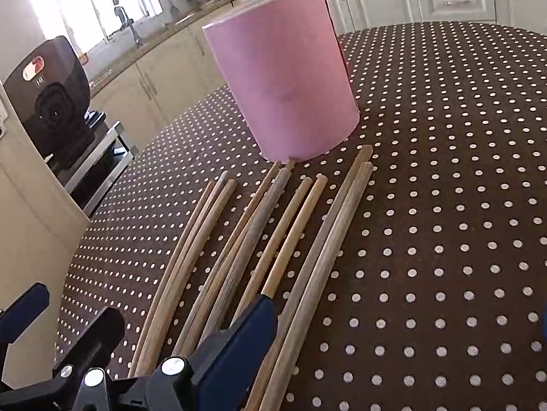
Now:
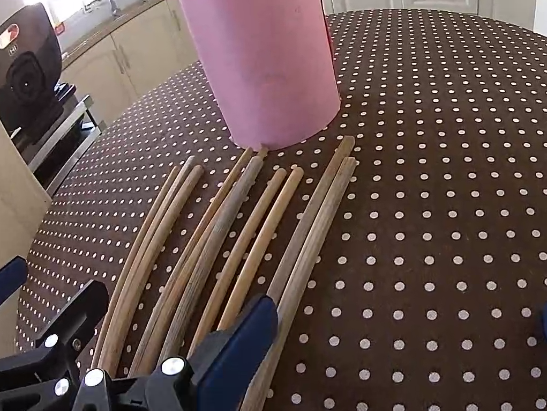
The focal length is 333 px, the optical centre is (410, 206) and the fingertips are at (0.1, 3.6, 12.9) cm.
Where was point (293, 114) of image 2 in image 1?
[314, 128]
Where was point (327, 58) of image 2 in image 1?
[343, 76]
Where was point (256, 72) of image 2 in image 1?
[279, 92]
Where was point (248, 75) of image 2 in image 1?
[271, 95]
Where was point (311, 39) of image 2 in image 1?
[326, 59]
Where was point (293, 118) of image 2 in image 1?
[315, 132]
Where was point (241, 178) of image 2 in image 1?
[272, 188]
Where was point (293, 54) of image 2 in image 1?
[311, 75]
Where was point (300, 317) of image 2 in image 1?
[324, 303]
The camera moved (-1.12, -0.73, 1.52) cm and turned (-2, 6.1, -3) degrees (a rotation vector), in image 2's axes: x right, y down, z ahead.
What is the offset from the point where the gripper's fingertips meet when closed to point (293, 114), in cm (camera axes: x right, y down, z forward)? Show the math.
Match in image 1: (314, 128)
Lens distortion: too large to triangulate
Estimated depth ≈ 17.6 cm
Right of the camera ≈ -6.6 cm
Down from the camera ≈ -5.2 cm
Offset = (right, down, depth) − fingertips = (-6.6, -5.2, 17.6) − (0.1, 3.6, 12.9) = (-6.7, -8.8, 4.7) cm
Between the fingers? no
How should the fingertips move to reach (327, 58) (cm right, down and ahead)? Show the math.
Match in image 1: (343, 76)
Lens distortion: too large to triangulate
Estimated depth ≈ 18.0 cm
Right of the camera ≈ -4.9 cm
Down from the camera ≈ -8.8 cm
Offset = (right, down, depth) − fingertips = (-4.9, -8.8, 18.0) − (0.1, 3.6, 12.9) = (-5.0, -12.4, 5.1) cm
Between the fingers? no
